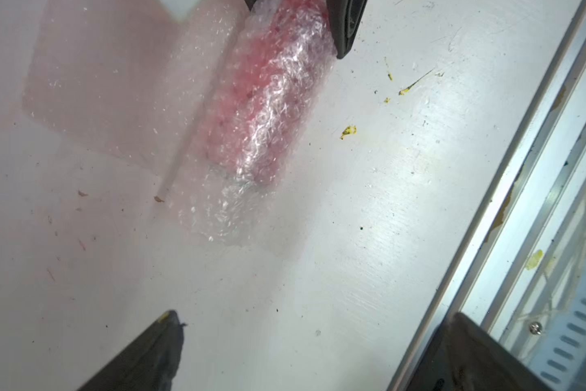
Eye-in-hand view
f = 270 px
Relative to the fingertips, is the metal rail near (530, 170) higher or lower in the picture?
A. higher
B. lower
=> A. higher
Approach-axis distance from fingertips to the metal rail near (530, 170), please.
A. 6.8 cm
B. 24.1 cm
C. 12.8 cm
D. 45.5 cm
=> C. 12.8 cm
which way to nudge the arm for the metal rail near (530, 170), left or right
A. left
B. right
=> B. right
